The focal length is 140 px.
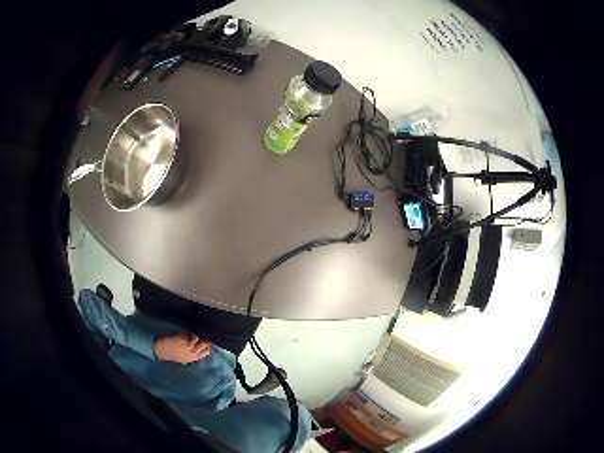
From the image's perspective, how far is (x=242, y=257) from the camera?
25.4 cm

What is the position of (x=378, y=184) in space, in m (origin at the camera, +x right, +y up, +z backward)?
(0.216, 0.103, -0.394)

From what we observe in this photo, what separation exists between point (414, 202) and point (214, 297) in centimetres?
58.8

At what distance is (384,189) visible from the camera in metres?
0.40

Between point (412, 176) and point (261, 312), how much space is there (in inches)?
24.03

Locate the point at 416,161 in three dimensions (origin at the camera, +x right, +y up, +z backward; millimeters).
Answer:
(396, 206, -410)

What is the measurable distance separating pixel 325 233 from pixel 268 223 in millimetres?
132

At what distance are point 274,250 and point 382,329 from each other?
7.349 ft

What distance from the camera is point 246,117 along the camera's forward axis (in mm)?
245

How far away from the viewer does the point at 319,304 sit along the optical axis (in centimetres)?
32.5

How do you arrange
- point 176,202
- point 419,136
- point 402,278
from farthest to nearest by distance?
point 402,278 > point 419,136 > point 176,202

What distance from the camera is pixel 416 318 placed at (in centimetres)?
136.5

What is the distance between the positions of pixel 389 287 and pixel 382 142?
50.5 cm

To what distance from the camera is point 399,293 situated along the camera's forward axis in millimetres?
469

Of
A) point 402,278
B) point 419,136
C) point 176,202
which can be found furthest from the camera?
point 402,278

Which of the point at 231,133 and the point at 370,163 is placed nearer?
the point at 231,133

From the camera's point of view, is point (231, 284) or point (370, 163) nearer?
point (231, 284)

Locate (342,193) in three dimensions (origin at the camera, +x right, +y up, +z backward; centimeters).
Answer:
(8.8, 6.1, -34.0)

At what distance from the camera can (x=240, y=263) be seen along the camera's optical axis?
9.91 inches

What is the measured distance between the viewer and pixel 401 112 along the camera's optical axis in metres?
0.37

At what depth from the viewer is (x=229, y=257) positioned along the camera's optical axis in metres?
0.24

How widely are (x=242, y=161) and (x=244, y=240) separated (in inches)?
6.02

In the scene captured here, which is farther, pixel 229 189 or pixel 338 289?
pixel 338 289
